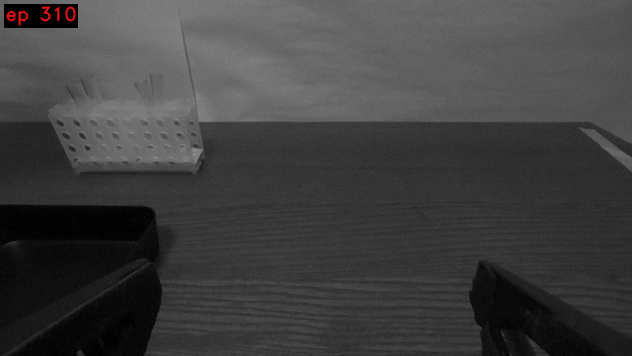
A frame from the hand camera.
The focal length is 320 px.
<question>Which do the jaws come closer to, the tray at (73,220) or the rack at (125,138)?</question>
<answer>tray</answer>
